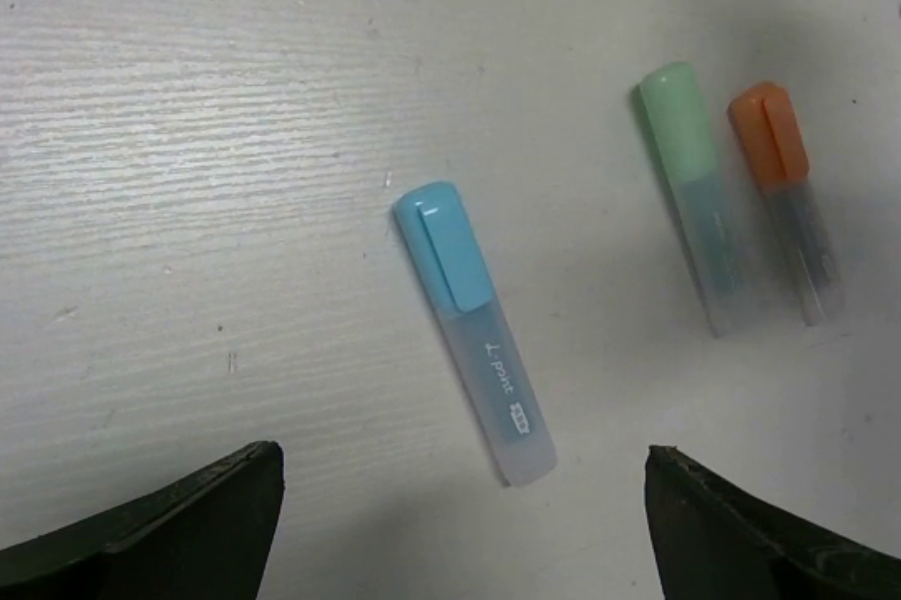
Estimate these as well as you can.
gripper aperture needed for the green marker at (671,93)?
~2.0 centimeters

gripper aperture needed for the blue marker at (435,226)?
~2.2 centimeters

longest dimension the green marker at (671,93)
~11.6 centimeters

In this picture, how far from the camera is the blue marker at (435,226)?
~22.2 centimeters

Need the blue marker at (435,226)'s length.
~11.6 centimeters

